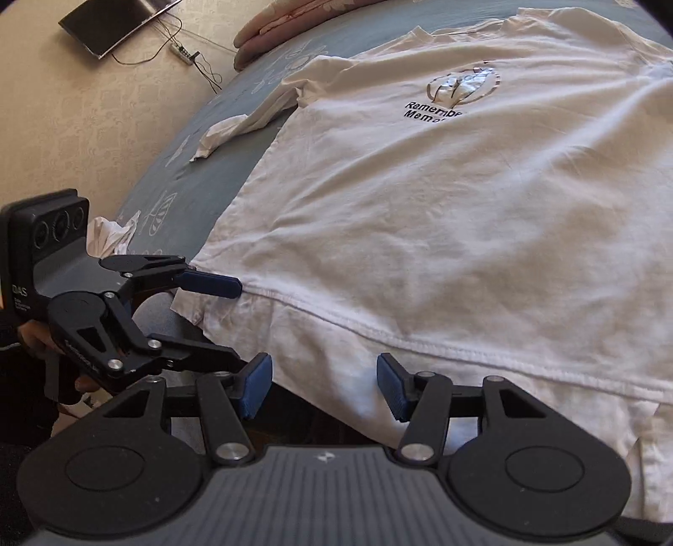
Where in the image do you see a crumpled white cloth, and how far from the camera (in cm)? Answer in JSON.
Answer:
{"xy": [112, 234], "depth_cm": 61.6}

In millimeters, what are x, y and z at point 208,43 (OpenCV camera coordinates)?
(-758, -1596, 1470)

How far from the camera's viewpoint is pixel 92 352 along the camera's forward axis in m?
0.126

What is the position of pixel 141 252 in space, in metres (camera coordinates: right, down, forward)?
(-0.358, -0.072, 0.535)

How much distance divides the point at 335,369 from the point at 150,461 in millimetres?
135

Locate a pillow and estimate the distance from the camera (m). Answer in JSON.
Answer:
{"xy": [274, 25], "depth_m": 0.949}

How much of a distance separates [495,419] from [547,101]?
0.819 ft

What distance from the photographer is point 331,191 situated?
0.259m

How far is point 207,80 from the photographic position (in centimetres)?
156.2

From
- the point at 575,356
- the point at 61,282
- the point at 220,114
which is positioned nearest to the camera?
the point at 575,356

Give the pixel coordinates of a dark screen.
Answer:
[113, 21]

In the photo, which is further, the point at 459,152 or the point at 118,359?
the point at 459,152

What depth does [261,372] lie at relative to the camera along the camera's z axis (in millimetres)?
112

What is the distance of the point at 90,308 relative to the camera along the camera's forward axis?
0.153 m

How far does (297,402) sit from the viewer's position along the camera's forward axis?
0.636ft

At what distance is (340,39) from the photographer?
556 millimetres

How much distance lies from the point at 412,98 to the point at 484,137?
119 mm

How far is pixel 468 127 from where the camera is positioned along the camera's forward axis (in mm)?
201

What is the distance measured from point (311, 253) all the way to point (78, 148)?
1.758 meters

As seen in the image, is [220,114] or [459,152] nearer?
[459,152]
